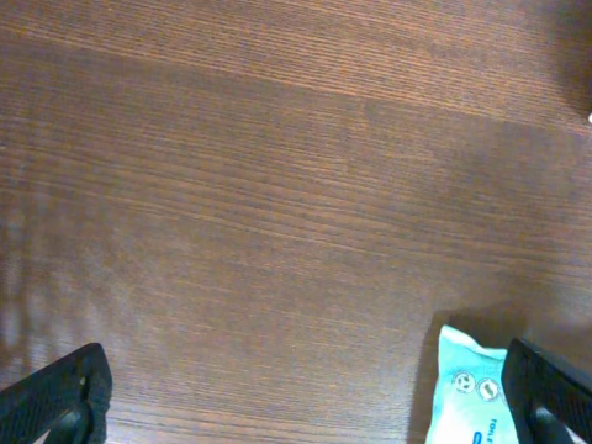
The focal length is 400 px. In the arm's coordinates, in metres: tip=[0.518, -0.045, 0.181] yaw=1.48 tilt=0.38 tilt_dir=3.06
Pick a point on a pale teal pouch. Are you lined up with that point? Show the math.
Pale teal pouch: pixel (471, 415)
Spot straight below the gripper: (309, 248)
Offset right in the image ≈ 0.110 m
Offset up in the image ≈ -0.108 m
Image right, in the arm's axes = (cos(yaw), sin(yaw)) = (cos(1.48), sin(1.48)) = (0.091, 0.996)
Image up, in the arm's axes = (-sin(yaw), cos(yaw)) = (-0.996, 0.091)
Move = offset right × image right + offset up × image up = 0.110 × (0.091, 0.996) + (-0.108) × (-0.996, 0.091) = (0.118, 0.100) m
Goal = tip + move = (0.518, -0.045) + (0.118, 0.100) = (0.636, 0.055) m
Length of the move = √(0.118² + 0.100²) = 0.155 m
Lined up (within 0.02 m)? 0.155 ≥ 0.02, so no
